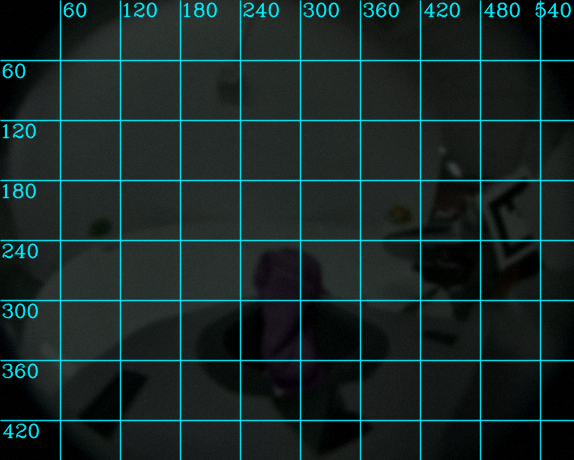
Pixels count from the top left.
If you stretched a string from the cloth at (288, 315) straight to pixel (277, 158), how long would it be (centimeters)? 56 centimetres
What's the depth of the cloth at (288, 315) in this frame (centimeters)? 7 centimetres
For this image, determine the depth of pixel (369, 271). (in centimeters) 29 centimetres
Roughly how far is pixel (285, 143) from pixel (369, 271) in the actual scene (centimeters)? 54 centimetres
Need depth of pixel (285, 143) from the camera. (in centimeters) 51 centimetres
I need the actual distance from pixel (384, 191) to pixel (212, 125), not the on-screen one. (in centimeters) 99 centimetres
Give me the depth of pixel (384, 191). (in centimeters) 76 centimetres
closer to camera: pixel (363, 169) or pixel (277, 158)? Pixel (277, 158)
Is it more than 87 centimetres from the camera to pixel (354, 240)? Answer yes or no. No
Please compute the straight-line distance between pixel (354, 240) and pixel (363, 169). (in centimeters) 45 centimetres
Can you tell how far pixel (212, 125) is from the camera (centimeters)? 40 centimetres
